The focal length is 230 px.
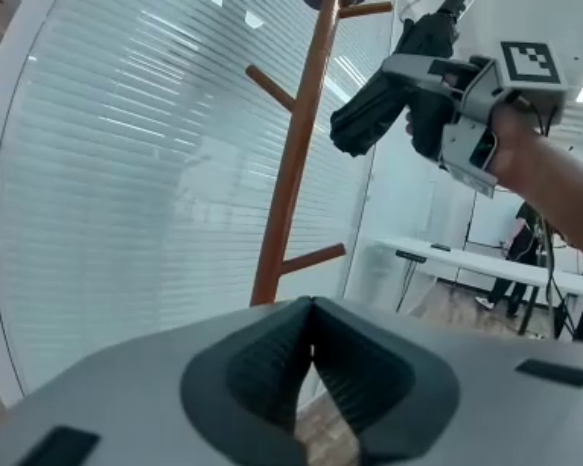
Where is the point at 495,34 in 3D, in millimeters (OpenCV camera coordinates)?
(2515, -2289, 1498)

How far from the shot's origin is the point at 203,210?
47.1 centimetres

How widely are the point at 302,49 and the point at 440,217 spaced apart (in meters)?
2.58

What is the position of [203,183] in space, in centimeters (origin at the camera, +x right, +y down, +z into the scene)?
(-18.3, -9.7, 45.2)

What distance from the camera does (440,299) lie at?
2.71 metres

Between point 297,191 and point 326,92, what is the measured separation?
0.53m

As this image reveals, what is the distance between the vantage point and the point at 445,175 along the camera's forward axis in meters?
2.21

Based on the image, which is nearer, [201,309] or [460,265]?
[201,309]

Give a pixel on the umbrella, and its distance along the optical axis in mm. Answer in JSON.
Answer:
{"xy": [388, 105], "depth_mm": 227}

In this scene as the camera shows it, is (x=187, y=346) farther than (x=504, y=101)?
No

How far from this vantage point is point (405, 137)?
1148mm

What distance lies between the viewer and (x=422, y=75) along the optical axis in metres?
0.18

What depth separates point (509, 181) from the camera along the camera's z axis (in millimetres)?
169

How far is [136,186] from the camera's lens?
362mm

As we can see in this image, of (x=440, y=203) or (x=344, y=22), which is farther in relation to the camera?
(x=440, y=203)

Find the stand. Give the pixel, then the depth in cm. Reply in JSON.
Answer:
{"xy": [299, 160], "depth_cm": 26.7}

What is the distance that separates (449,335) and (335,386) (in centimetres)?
5.4

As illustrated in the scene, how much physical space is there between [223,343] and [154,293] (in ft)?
1.50

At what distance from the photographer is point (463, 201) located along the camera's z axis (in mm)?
2956
